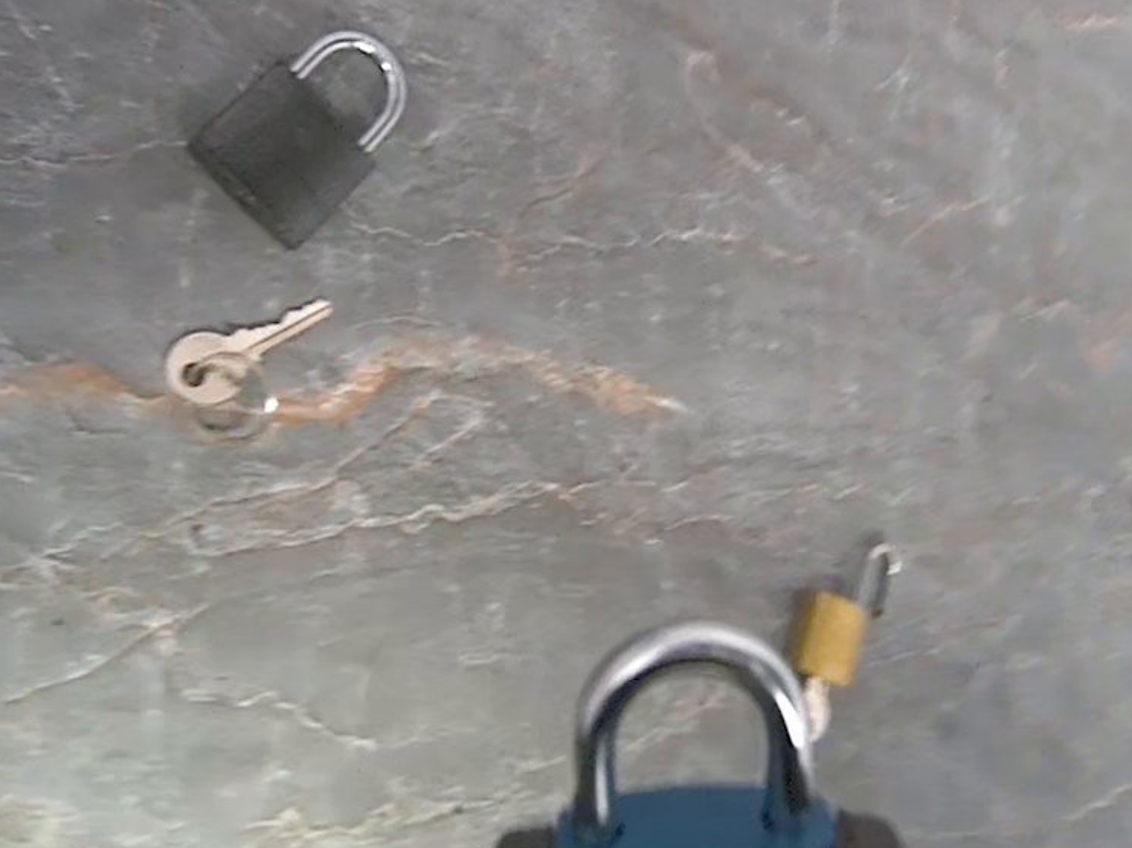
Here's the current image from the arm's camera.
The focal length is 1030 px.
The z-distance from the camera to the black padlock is 23.8 centimetres.
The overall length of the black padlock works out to 5.3 centimetres.
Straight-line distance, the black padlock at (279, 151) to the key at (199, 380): 5.3 centimetres.
